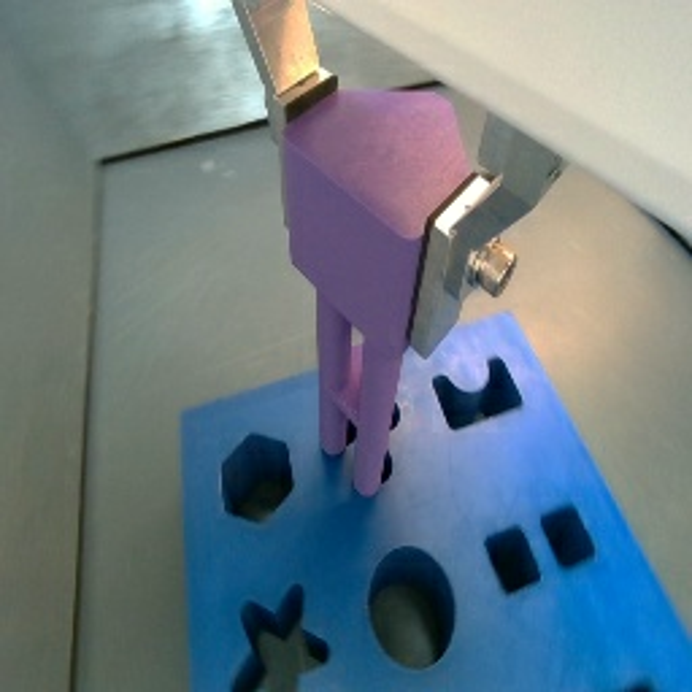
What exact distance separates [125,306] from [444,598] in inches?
12.61

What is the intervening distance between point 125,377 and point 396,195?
289 millimetres

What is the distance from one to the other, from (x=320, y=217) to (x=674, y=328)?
363 millimetres

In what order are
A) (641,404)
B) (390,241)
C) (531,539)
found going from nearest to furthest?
(390,241) → (531,539) → (641,404)

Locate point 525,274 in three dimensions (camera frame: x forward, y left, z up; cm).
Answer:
(39.2, -17.5, 5.2)

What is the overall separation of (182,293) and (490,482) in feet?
0.95

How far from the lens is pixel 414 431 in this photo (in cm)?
25.8

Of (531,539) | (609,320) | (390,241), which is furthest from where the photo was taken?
(609,320)

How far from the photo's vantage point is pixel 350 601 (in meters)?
0.21

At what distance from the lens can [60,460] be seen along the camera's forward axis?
28.7 centimetres

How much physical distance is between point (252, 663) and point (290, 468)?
8.3 centimetres

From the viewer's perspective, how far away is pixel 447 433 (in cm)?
25.6

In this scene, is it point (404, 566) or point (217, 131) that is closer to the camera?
point (404, 566)

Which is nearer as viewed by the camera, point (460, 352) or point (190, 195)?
point (460, 352)

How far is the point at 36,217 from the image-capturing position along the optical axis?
1.188 ft

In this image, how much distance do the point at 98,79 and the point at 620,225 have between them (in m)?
0.57

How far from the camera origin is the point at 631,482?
0.966ft

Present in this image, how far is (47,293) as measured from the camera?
338mm

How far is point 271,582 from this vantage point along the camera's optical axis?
21.7 centimetres

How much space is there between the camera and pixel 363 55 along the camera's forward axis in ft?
1.78

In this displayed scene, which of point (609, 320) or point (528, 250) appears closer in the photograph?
point (609, 320)

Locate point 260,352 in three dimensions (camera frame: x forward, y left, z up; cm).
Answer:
(35.3, 6.4, -0.2)

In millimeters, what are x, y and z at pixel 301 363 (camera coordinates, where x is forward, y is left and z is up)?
(348, 30, -9)
